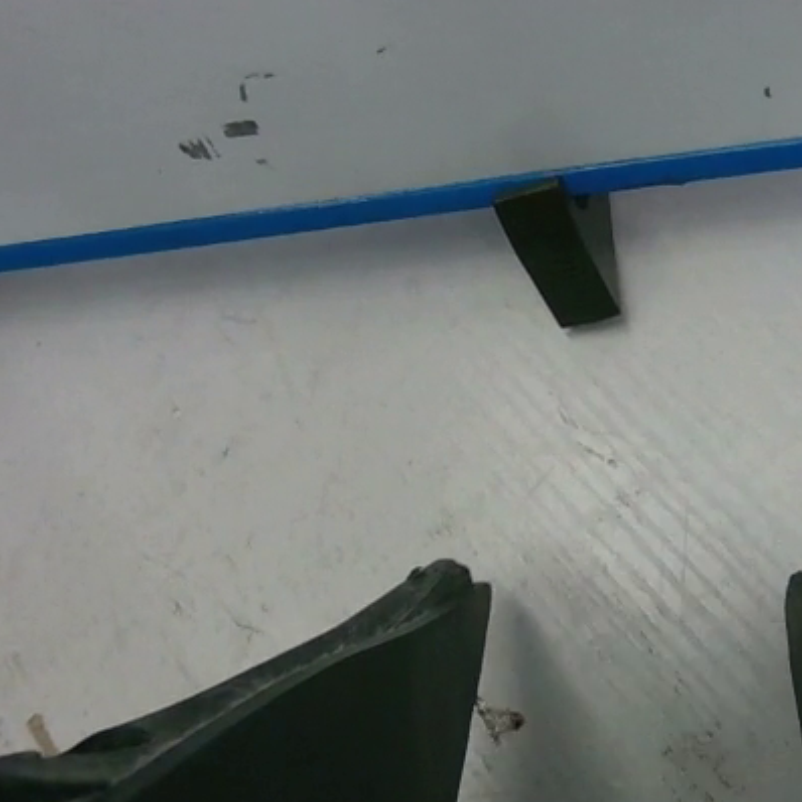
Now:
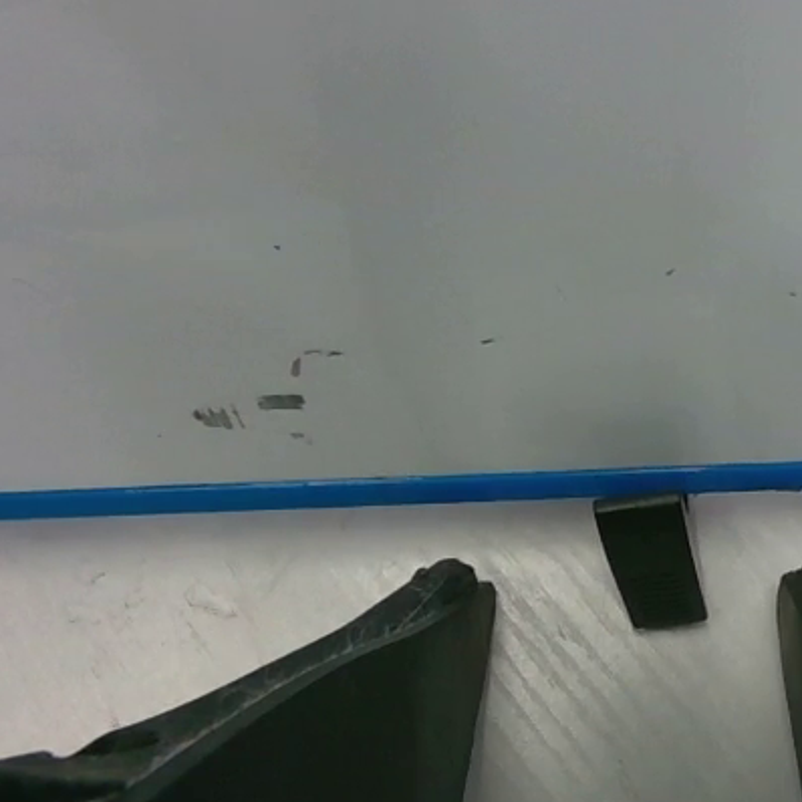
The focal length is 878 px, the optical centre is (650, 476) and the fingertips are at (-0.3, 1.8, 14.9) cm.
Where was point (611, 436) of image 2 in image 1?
[510, 139]
